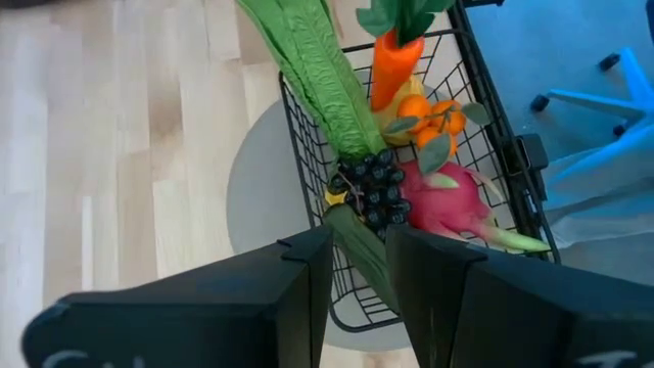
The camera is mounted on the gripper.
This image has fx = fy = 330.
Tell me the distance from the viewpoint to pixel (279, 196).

Roughly 45.2 centimetres.

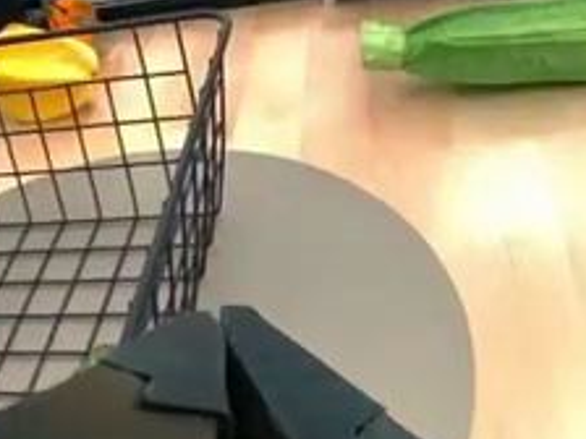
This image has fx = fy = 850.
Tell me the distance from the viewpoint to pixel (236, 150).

Roughly 58.0 centimetres.

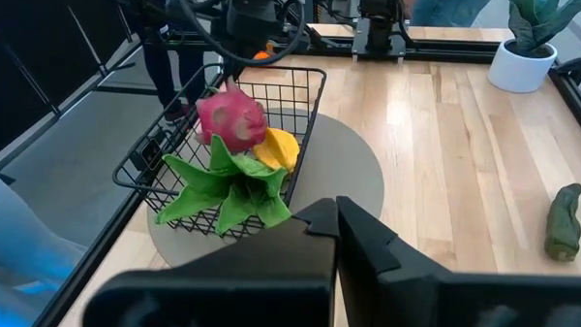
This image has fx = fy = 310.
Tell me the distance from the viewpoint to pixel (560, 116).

Roughly 56.8 centimetres.

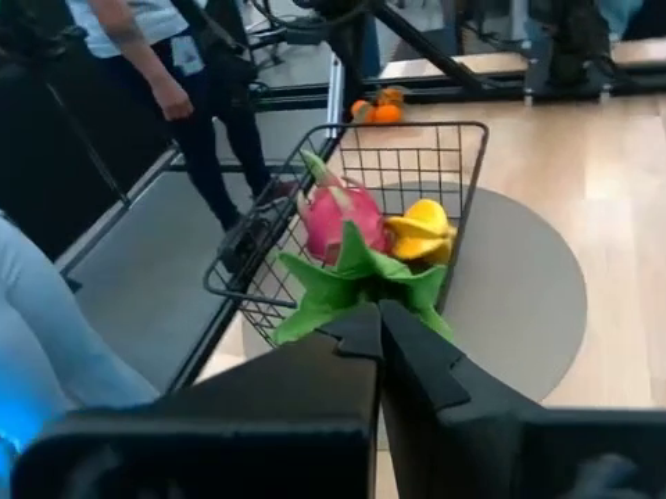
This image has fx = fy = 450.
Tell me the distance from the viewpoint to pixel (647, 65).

Roughly 69.9 centimetres.

